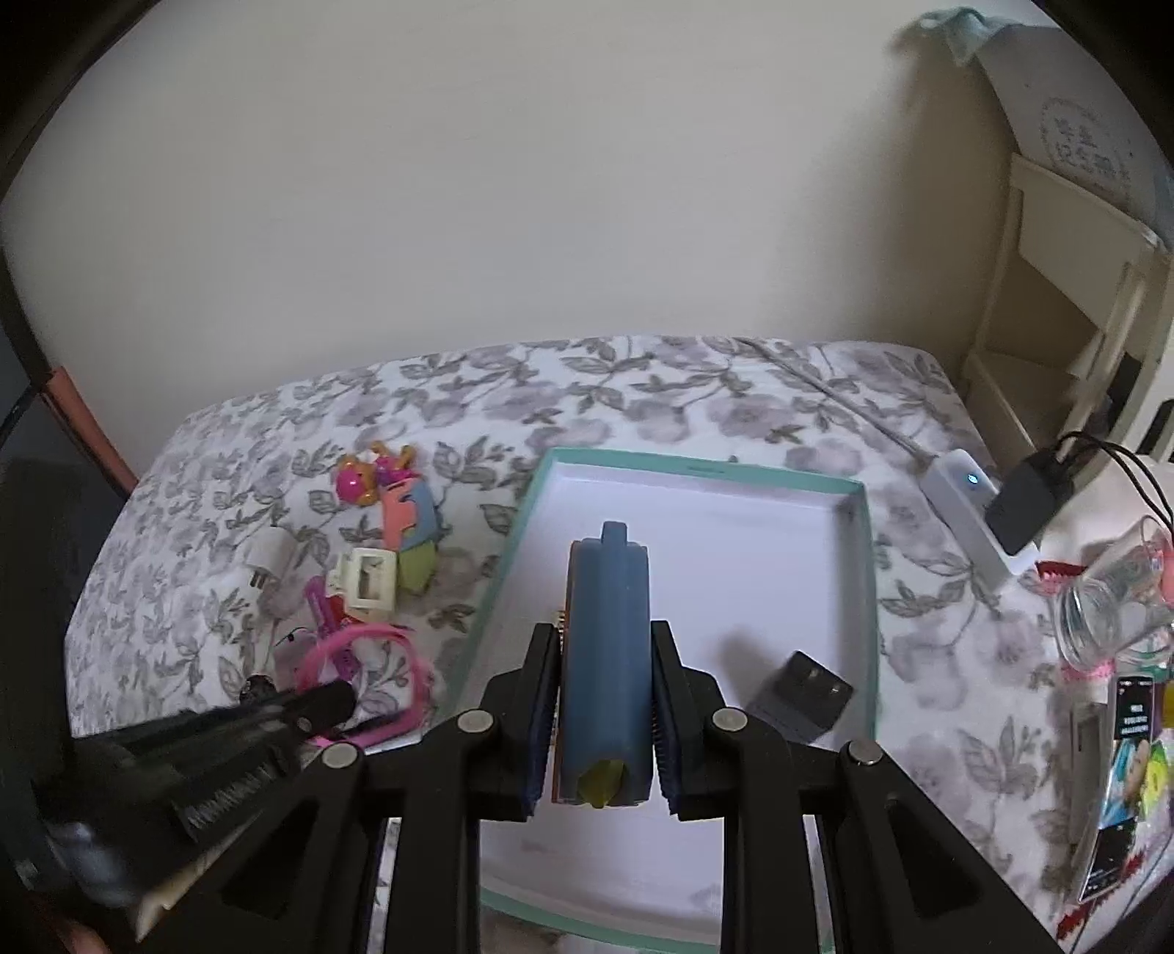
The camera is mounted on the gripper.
Judging from the image, how far is the black charger at (804, 694) from the blue block at (607, 646)? Tell me briefly.
Somewhere around 13.6 centimetres.
How wide should I open the fingers to get around the blue block at (607, 646)? Tell me briefly.
roughly 2.1 centimetres
What depth would a depth sensor at the camera report for the black charger at (804, 694)? Tell me briefly.
18.2 centimetres.
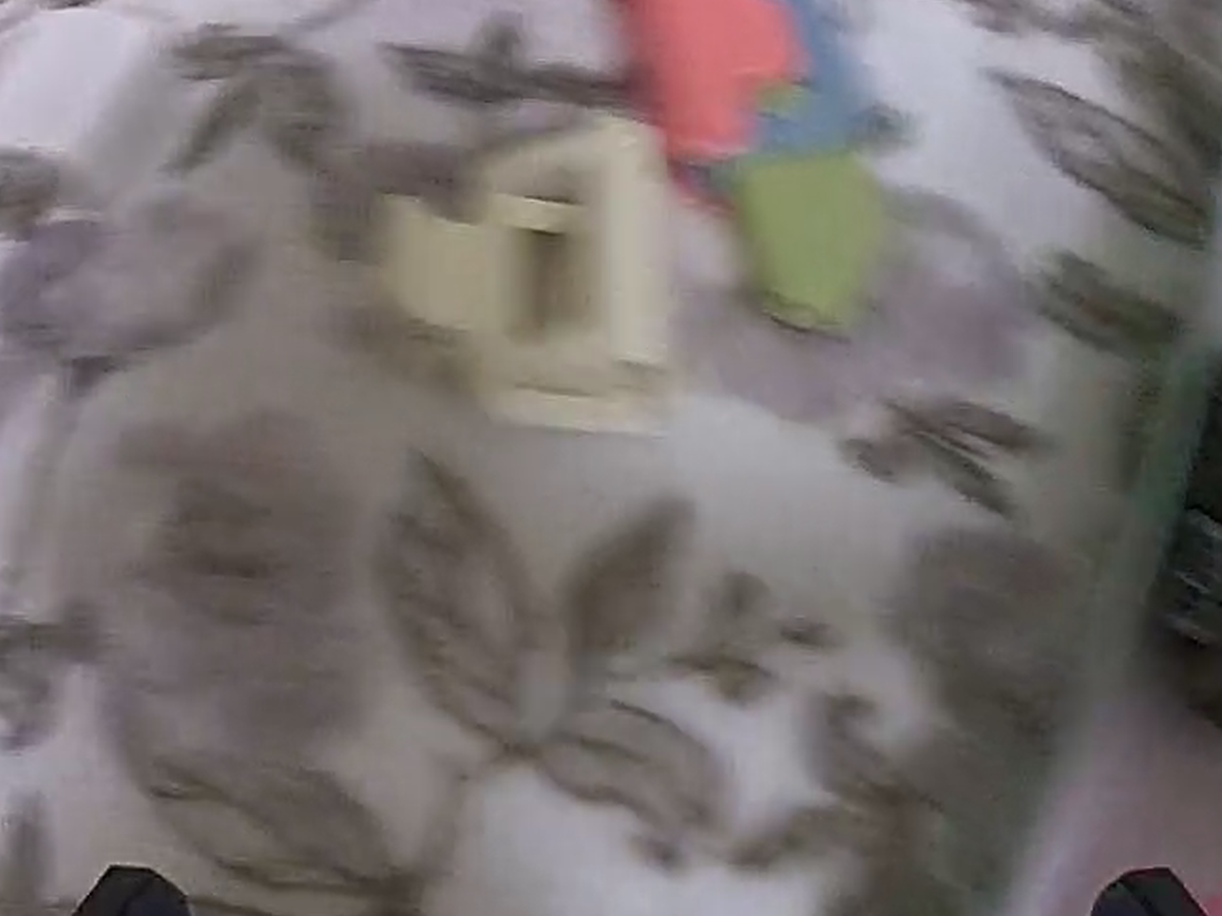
Judging from the image, how far is the cream clip at (544, 291) from the colourful toy at (658, 16)? Tell me briefly.
Somewhere around 7.7 centimetres.
How wide should I open the fingers to get around the cream clip at (544, 291)? Tell me briefly.
roughly 5.3 centimetres
What depth would a depth sensor at the camera report for the cream clip at (544, 291)? Tell me briefly.
19.7 centimetres.
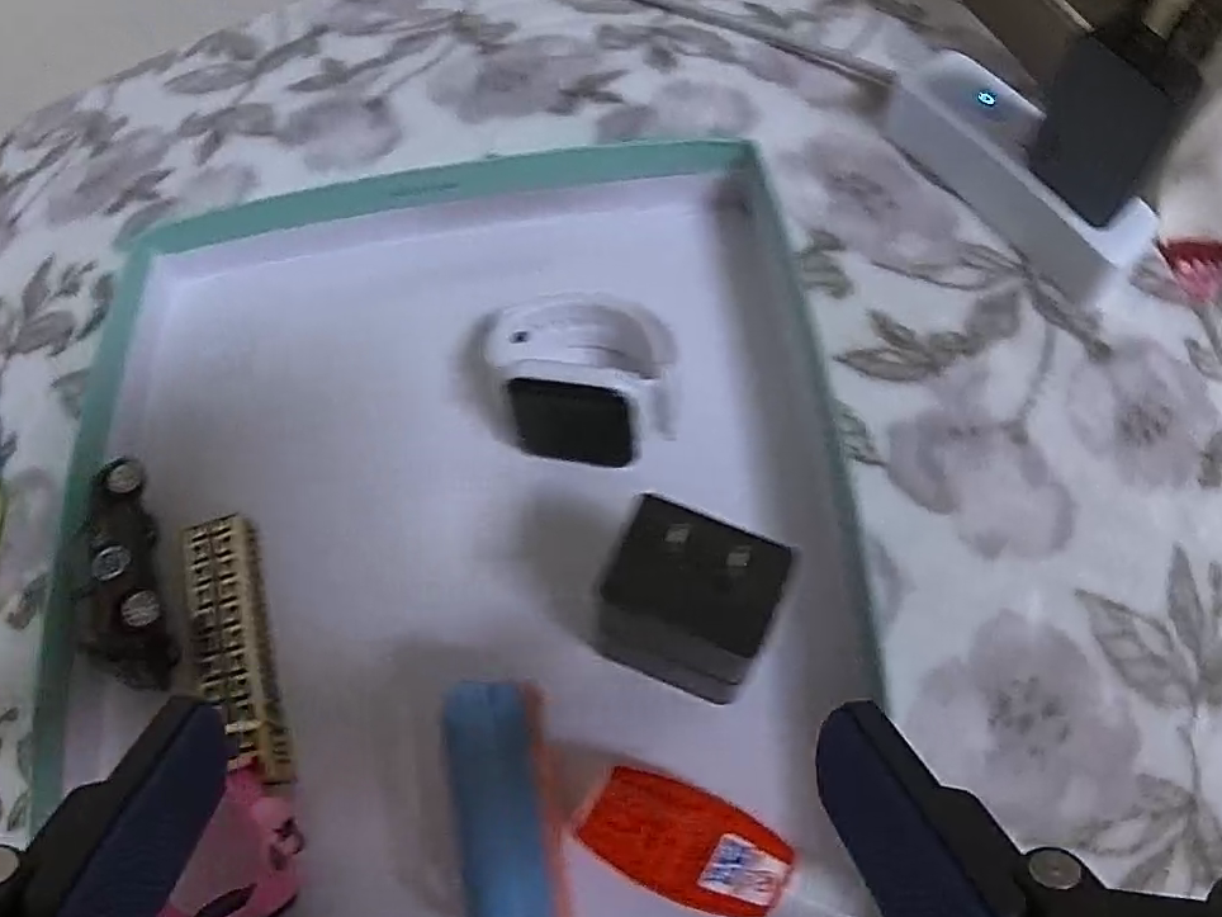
Judging from the image, how far is the black charger at (692, 592) from the orange glue bottle at (692, 846)? Tell me briefly.
Somewhere around 6.2 centimetres.
What depth would a depth sensor at the camera report for the blue-and-orange case at (508, 821)? Tell me briefly.
15.7 centimetres.
